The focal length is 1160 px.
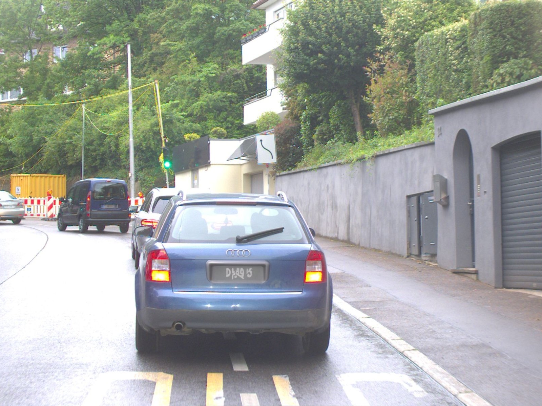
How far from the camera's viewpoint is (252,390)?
28.2ft

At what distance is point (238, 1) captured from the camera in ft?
200

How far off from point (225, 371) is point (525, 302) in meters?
5.90

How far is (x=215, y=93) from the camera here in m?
57.6

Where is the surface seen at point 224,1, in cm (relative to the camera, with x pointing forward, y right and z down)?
(6113, -246, -1058)

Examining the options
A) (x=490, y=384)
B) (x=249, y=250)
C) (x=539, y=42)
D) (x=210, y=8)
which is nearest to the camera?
(x=490, y=384)

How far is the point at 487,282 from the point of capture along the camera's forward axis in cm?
1698

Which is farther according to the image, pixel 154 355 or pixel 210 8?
pixel 210 8

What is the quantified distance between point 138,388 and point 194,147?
4068 cm

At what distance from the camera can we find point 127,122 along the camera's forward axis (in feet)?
193

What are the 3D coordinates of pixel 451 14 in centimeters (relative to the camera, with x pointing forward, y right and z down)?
(2669, 415, -431)

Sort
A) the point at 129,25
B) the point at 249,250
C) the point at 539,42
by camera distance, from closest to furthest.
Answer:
1. the point at 249,250
2. the point at 539,42
3. the point at 129,25

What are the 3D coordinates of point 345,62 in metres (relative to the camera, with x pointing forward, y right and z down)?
(30.43, 1.95, -3.66)

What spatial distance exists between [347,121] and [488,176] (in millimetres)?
15256

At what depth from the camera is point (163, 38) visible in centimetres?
6422

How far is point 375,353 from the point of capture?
10.7 metres

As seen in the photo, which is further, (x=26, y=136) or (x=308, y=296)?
(x=26, y=136)

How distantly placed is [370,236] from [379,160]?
79.5 inches

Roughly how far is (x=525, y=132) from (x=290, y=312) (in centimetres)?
672

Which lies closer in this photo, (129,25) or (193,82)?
(193,82)

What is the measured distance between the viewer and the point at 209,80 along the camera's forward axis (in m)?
58.8

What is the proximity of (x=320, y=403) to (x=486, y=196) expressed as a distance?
371 inches

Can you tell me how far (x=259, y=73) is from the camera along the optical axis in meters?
58.8
